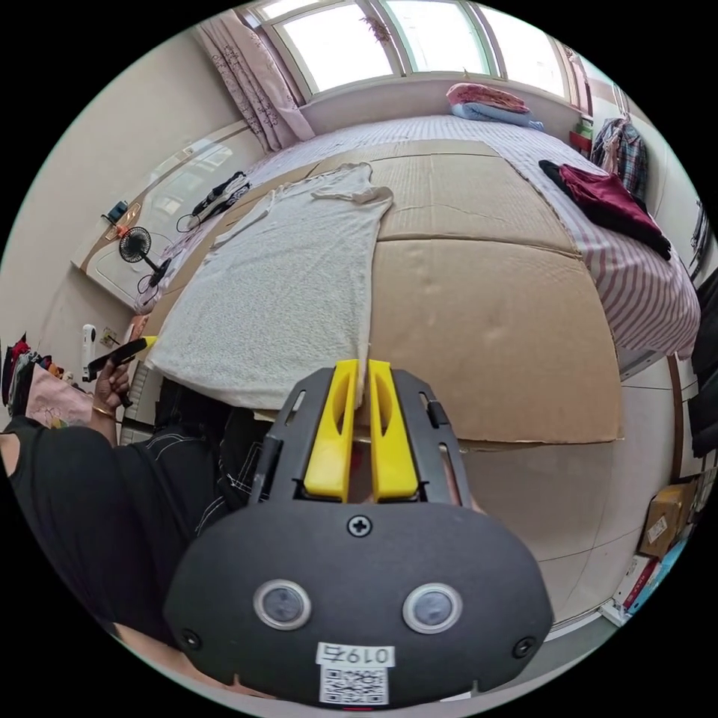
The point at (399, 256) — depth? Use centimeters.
About 36.4 cm from the camera.
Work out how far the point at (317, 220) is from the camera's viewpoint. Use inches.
I'd say 19.9 in.
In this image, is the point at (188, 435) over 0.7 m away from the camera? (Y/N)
N
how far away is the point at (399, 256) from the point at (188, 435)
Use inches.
About 27.1 in.
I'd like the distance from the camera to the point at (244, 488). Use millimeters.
I'd say 327 mm.
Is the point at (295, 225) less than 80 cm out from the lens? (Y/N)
Y
